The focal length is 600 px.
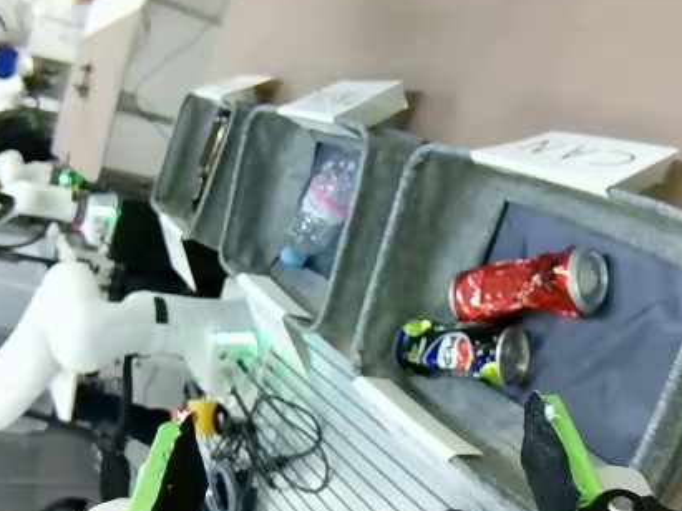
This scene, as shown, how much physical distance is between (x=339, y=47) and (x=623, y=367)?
58.9 cm

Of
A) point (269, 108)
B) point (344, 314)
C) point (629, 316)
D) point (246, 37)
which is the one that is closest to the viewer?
point (629, 316)

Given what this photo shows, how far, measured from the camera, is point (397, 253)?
0.532 meters

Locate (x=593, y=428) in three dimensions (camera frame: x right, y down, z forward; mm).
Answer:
(198, 134, 432)

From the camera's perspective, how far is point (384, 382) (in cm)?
53.3

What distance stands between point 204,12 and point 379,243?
2.666m

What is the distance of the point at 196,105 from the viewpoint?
1060 millimetres

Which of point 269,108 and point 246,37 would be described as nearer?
point 269,108

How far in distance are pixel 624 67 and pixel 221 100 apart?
2.049ft

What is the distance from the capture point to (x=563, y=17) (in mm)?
519

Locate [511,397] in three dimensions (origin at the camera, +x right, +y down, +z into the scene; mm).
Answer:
(150, 123, 506)

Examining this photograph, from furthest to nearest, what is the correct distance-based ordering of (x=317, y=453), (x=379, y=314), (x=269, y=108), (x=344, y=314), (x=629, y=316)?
(x=317, y=453) → (x=269, y=108) → (x=344, y=314) → (x=379, y=314) → (x=629, y=316)

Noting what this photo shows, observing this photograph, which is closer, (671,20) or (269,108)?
(671,20)

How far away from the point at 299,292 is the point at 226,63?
0.596 metres

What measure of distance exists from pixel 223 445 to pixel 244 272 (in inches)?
21.46

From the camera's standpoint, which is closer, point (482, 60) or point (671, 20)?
point (671, 20)

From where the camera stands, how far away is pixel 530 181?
50.2 cm

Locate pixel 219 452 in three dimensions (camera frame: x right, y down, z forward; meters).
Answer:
(-0.251, 0.406, 1.190)

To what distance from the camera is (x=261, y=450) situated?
107.4cm

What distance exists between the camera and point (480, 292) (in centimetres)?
48.6

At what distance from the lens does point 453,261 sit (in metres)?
0.556

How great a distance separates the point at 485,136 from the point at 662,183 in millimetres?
200

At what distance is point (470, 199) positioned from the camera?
0.547 meters
